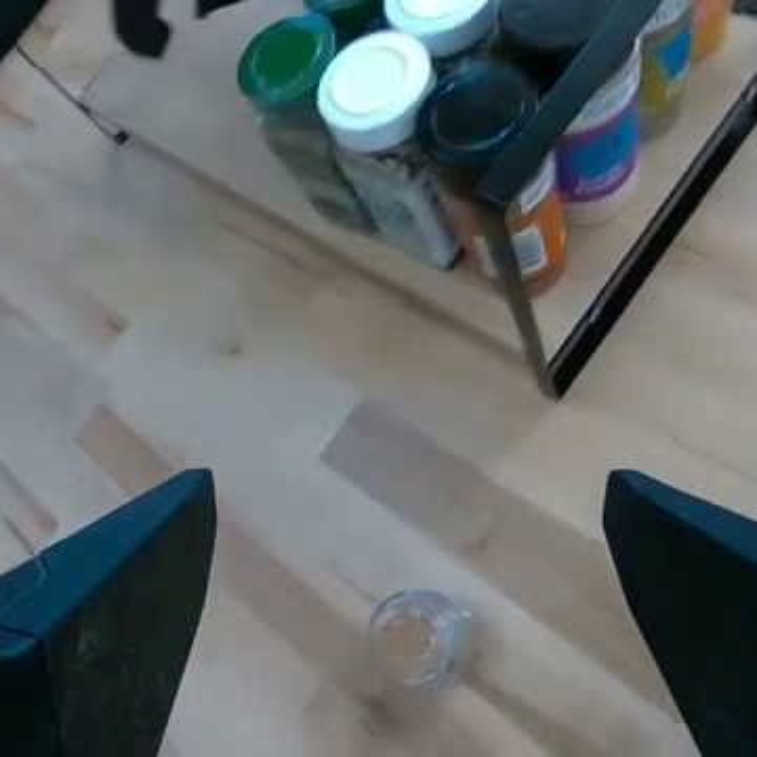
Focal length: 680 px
Which border of the frame, right or left, lies furthest from the small spice jar at (665, 38)? Answer: Left
With the photo rotated by two full turns, is the small spice jar at (665, 38) to the left or right of the green-lidded jar at (287, 55)? Answer: Right
